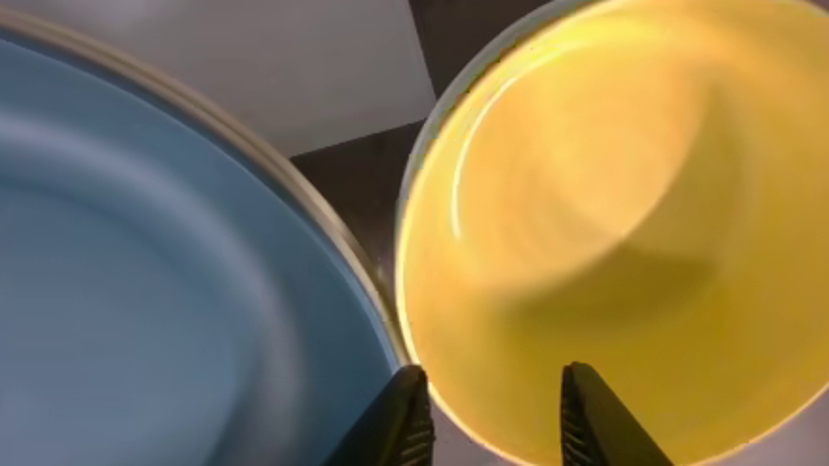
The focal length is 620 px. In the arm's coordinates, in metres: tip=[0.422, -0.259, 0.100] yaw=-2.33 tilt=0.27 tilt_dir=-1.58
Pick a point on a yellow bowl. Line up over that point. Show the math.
Yellow bowl: pixel (662, 204)
Going straight down, the gripper lands at: (444, 235)
Offset right in the image ≈ 0.065 m
Offset up in the image ≈ 0.003 m
Image right, in the arm's axes = (cos(yaw), sin(yaw)) = (cos(-2.33), sin(-2.33)) = (-0.688, -0.725)
Image up, in the arm's axes = (-sin(yaw), cos(yaw)) = (0.725, -0.688)
Move = offset right × image right + offset up × image up = 0.065 × (-0.688, -0.725) + 0.003 × (0.725, -0.688) = (-0.043, -0.049) m
Goal = tip + move = (0.422, -0.259) + (-0.043, -0.049) = (0.379, -0.308) m
Length of the move = √((-0.043)² + (-0.049)²) = 0.065 m
Lined up before moving (within 0.02 m)? 0.065 ≥ 0.02, so no
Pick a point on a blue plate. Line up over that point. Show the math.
Blue plate: pixel (147, 354)
Going straight down, the gripper lands at: (444, 235)
Offset right in the image ≈ -0.080 m
Offset up in the image ≈ -0.035 m
Image right, in the arm's axes = (cos(yaw), sin(yaw)) = (cos(-2.33), sin(-2.33)) = (-0.688, -0.725)
Image up, in the arm's axes = (-sin(yaw), cos(yaw)) = (0.725, -0.688)
Move = offset right × image right + offset up × image up = -0.080 × (-0.688, -0.725) + (-0.035) × (0.725, -0.688) = (0.030, 0.082) m
Goal = tip + move = (0.422, -0.259) + (0.030, 0.082) = (0.452, -0.177) m
Length of the move = √(0.030² + 0.082²) = 0.087 m
Lined up before moving (within 0.02 m)? 0.087 ≥ 0.02, so no
